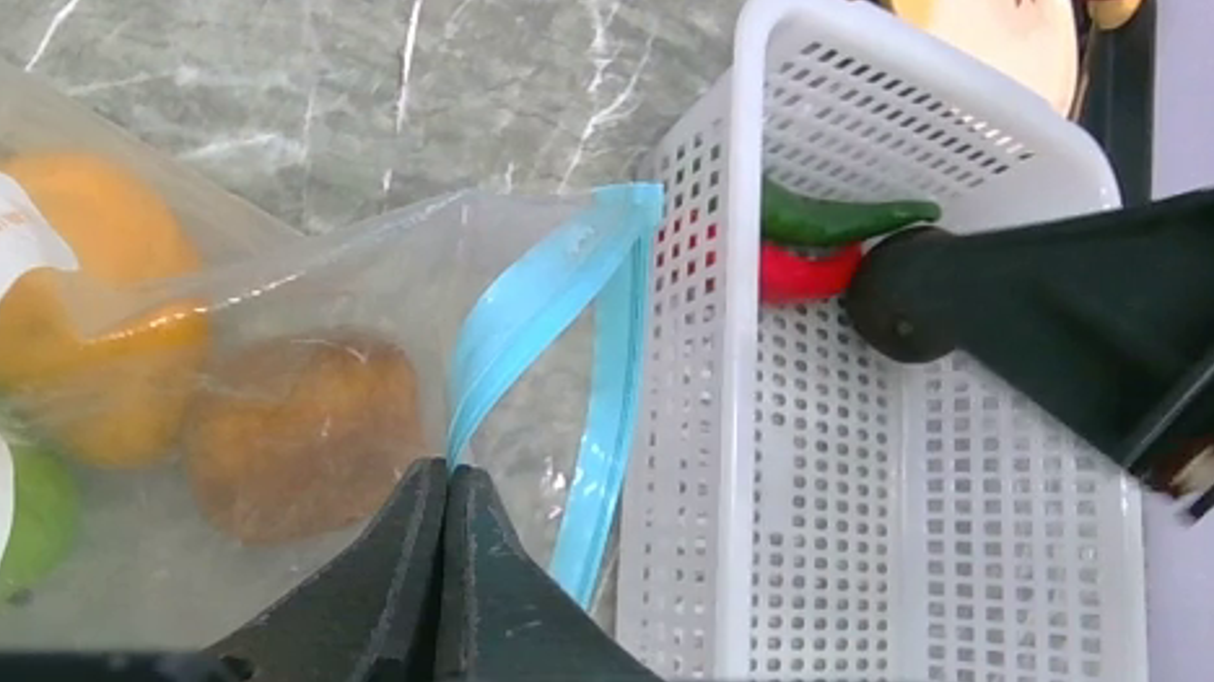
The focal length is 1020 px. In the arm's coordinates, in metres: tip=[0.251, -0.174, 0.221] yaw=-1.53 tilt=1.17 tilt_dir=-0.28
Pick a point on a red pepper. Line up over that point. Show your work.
Red pepper: at (795, 276)
Going straight down, the gripper lands at: (92, 517)
Error right in the picture ~ 0.292 m
Error up in the picture ~ 0.117 m
Picture right, in the arm's axes = (cos(yaw), sin(yaw)) = (cos(-1.53), sin(-1.53)) = (0.041, -0.999)
Picture up, in the arm's axes = (-sin(yaw), cos(yaw)) = (0.999, 0.041)
Move = error right * picture right + error up * picture up = 0.292 * (0.041, -0.999) + 0.117 * (0.999, 0.041) = (0.129, -0.287) m
New position = tip + move = (0.251, -0.174) + (0.129, -0.287) = (0.380, -0.461) m
Distance to move = sqrt(0.129**2 + (-0.287)**2) = 0.315 m
Lined up already (within 0.02 m)? 0.315 >= 0.02, so no
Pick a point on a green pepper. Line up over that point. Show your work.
Green pepper: at (795, 219)
Going straight down, the gripper lands at: (92, 517)
Error right in the picture ~ 0.292 m
Error up in the picture ~ 0.144 m
Picture right, in the arm's axes = (cos(yaw), sin(yaw)) = (cos(-1.53), sin(-1.53)) = (0.041, -0.999)
Picture up, in the arm's axes = (-sin(yaw), cos(yaw)) = (0.999, 0.041)
Move = error right * picture right + error up * picture up = 0.292 * (0.041, -0.999) + 0.144 * (0.999, 0.041) = (0.156, -0.286) m
New position = tip + move = (0.251, -0.174) + (0.156, -0.286) = (0.407, -0.460) m
Distance to move = sqrt(0.156**2 + (-0.286)**2) = 0.326 m
Lined up already (within 0.02 m)? 0.326 >= 0.02, so no
